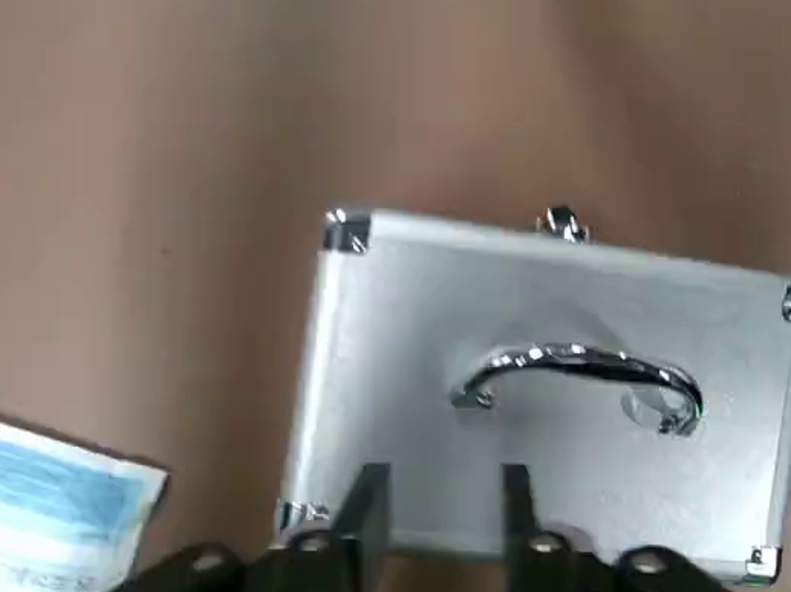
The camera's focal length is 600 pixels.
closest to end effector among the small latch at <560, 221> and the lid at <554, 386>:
The lid
